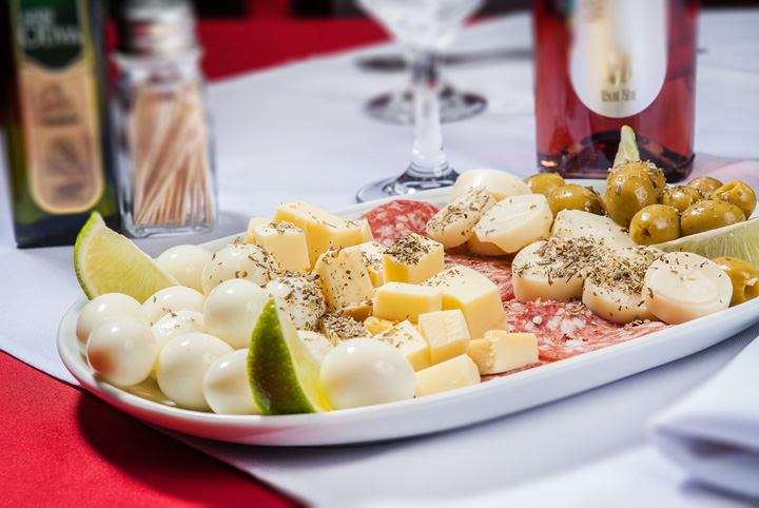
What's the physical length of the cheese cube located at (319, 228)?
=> 3cm
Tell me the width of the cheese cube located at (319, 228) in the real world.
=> 2cm
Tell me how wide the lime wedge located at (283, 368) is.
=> 2cm
